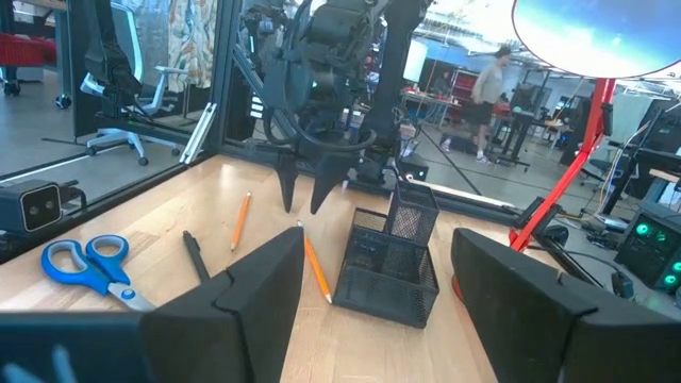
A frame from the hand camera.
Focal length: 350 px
* **the surface at 135,145 or the surface at 467,103 in front:** surface at 135,145
* **the surface at 467,103–the surface at 543,110 distance (metres):** 0.90
* **the surface at 543,110 camera depth (metres):** 4.25
